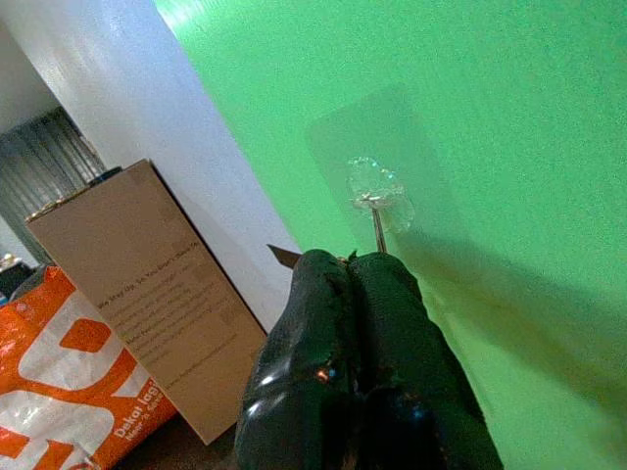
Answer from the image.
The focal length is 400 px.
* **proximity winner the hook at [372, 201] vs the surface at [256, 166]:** the hook at [372, 201]
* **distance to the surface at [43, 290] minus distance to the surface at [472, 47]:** 546 millimeters
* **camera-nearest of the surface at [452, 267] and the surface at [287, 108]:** the surface at [452, 267]
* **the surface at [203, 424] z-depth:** 573 millimeters
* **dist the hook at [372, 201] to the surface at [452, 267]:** 30 millimeters
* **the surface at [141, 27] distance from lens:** 221 millimeters
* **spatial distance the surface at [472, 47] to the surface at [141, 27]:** 216 millimeters
